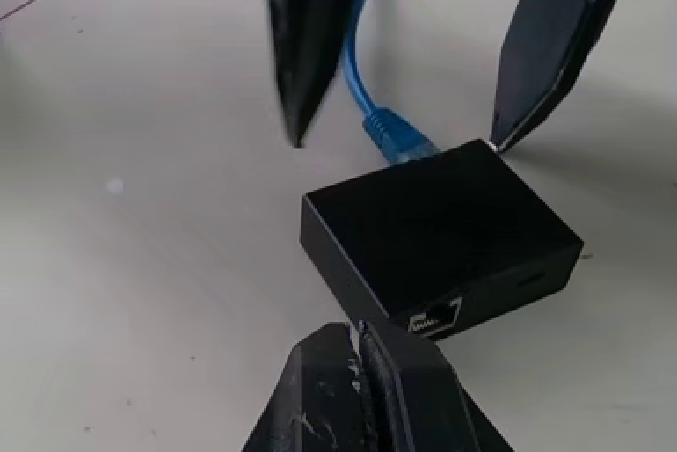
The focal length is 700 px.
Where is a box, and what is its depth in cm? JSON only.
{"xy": [442, 238], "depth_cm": 16.5}
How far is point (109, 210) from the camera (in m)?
0.185
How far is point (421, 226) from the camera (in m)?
0.167
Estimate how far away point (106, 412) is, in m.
0.147
